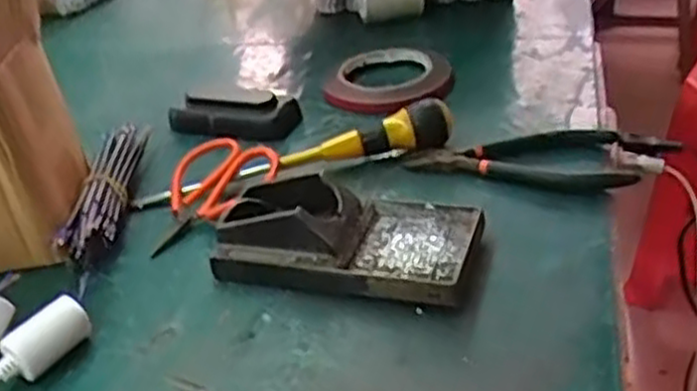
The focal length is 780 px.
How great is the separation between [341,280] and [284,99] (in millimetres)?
235

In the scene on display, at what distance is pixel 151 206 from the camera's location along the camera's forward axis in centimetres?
57.4

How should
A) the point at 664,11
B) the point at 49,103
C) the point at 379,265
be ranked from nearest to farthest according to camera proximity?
the point at 379,265 < the point at 49,103 < the point at 664,11

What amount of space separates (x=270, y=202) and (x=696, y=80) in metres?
0.880

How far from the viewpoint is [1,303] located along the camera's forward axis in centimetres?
45.4

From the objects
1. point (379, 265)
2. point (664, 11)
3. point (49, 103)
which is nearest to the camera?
point (379, 265)

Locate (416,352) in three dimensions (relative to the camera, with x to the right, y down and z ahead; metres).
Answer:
(0.037, 0.087, 0.426)

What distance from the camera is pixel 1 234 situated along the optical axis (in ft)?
1.670

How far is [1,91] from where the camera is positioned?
1.526 feet

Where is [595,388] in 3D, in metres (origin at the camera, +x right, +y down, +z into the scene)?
(0.124, 0.097, 0.389)

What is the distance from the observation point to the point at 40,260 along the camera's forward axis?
1.714 feet

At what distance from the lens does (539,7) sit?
76.8 cm

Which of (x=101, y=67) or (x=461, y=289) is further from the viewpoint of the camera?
(x=101, y=67)

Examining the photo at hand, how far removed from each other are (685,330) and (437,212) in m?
1.060

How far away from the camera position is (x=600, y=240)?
0.483 meters

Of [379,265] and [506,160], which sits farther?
[506,160]

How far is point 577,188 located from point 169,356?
0.934 ft

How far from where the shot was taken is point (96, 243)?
1.706 ft

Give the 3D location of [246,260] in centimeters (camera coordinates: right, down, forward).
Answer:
(-6.4, 4.1, 48.6)

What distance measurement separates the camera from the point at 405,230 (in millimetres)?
499

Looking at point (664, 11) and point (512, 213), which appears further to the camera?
point (664, 11)

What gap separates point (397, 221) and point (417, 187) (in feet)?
0.195

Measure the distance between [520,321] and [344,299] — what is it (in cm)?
10.4
